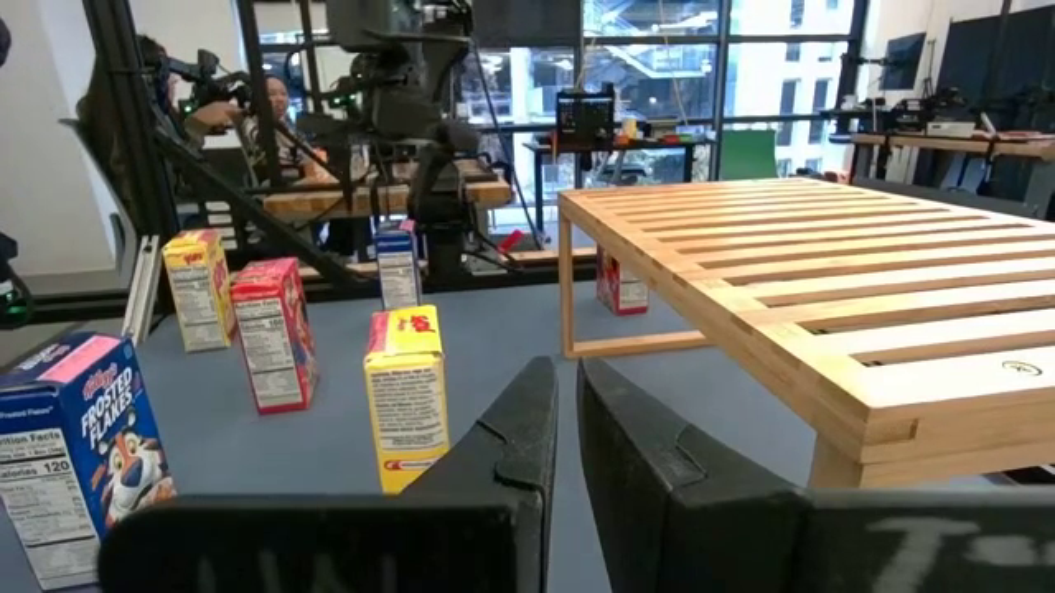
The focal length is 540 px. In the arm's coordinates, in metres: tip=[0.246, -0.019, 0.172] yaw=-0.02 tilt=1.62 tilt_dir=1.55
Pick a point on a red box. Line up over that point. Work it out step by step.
Red box: at (266, 285)
Spot straight below the gripper: (574, 500)
Gap right in the picture ≈ -0.222 m
Gap up in the picture ≈ 0.318 m
Picture right, in the arm's axes = (cos(yaw), sin(yaw)) = (cos(-0.02), sin(-0.02)) = (1.000, -0.020)
Picture up, in the arm's axes = (-sin(yaw), cos(yaw)) = (0.020, 1.000)
Move = gap right × picture right + gap up × picture up = -0.222 × (1.000, -0.020) + 0.318 × (0.020, 1.000) = (-0.216, 0.322) m
Goal = tip + move = (0.246, -0.019) + (-0.216, 0.322) = (0.030, 0.303) m
Length of the move = √((-0.216)² + 0.322²) = 0.388 m
Lined up to begin with (within 0.02 m)? 0.388 ≥ 0.02, so no
